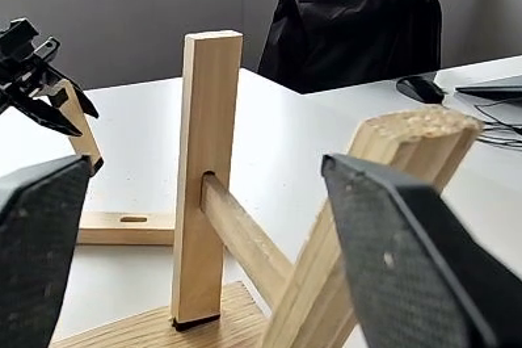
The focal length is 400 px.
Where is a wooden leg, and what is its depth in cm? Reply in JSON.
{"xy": [214, 51], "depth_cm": 26.5}
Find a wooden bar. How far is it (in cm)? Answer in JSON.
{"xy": [247, 242], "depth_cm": 23.4}
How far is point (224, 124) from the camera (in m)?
0.283
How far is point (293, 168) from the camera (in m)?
0.563
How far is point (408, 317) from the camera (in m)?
0.067
